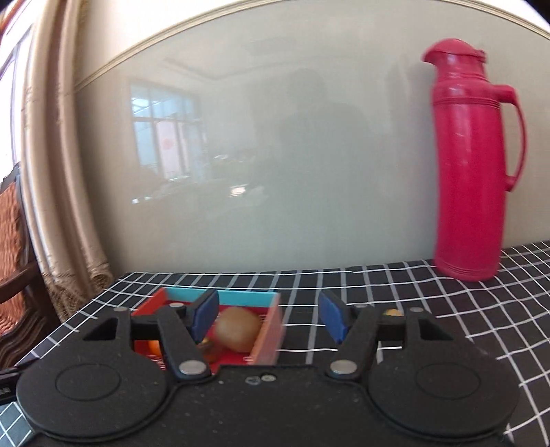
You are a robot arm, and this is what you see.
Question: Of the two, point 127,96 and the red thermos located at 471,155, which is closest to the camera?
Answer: The red thermos located at 471,155

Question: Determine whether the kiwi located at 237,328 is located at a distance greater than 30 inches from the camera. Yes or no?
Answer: No

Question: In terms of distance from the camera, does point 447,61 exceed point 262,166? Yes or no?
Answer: No

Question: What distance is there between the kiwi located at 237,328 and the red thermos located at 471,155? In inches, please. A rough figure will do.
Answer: 16 inches

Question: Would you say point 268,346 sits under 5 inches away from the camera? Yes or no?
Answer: No

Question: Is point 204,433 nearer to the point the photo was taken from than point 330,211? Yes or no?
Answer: Yes

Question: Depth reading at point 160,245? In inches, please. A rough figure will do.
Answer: 23 inches

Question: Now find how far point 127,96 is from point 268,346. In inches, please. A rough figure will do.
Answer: 24 inches

